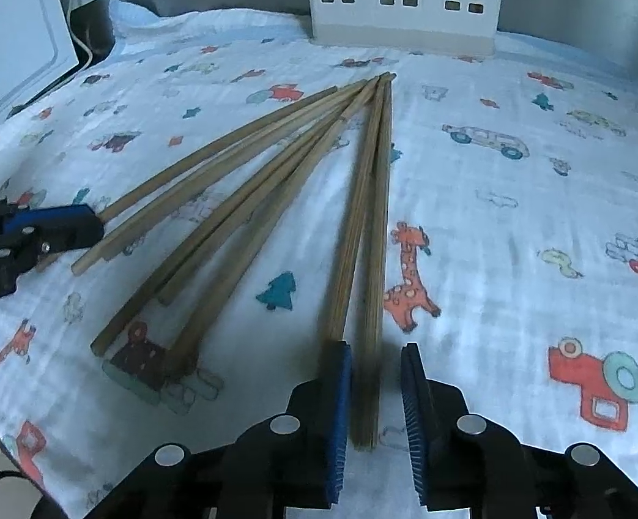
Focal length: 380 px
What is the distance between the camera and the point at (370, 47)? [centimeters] Somewhere near 33 cm.
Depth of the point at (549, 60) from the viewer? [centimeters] The point at (549, 60) sits about 30 cm away.
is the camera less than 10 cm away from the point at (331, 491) yep
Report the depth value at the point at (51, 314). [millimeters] Approximately 160 mm.
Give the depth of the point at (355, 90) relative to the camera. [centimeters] Estimated at 25 cm.
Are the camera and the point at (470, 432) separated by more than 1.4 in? yep
